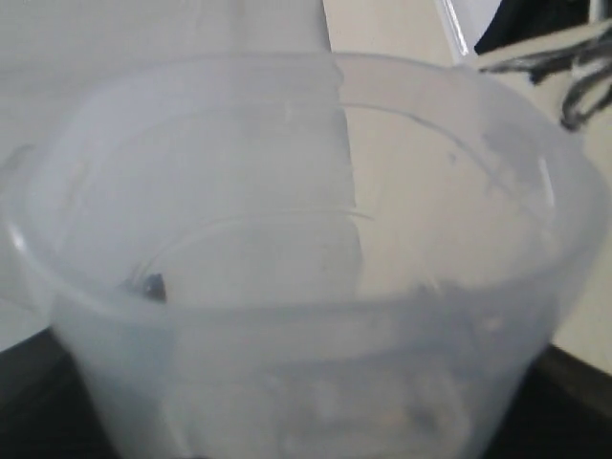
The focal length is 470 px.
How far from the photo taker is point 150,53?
0.51m

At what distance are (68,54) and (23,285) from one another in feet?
0.79

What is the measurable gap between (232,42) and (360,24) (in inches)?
6.19

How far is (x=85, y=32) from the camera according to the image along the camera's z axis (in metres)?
0.50

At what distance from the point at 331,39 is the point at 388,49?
16.1cm

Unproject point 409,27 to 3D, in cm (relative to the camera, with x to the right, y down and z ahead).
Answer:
(8.3, -14.2, 37.2)

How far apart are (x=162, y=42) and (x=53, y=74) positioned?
0.378ft

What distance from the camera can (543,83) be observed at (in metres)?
0.24

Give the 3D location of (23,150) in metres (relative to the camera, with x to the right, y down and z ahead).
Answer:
(-0.260, -0.053, 0.440)

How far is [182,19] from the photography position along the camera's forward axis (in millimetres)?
538

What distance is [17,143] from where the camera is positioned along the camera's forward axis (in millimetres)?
442

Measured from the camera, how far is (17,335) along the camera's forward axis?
0.38 meters

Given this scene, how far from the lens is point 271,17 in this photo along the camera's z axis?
0.57 metres

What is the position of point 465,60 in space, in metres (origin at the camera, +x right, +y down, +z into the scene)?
(0.102, -0.093, 0.300)

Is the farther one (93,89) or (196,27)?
(196,27)

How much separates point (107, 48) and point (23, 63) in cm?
8.1

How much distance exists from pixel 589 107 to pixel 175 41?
0.43 m

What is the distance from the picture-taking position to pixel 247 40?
54.7 cm

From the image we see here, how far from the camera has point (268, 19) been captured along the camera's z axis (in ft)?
1.86
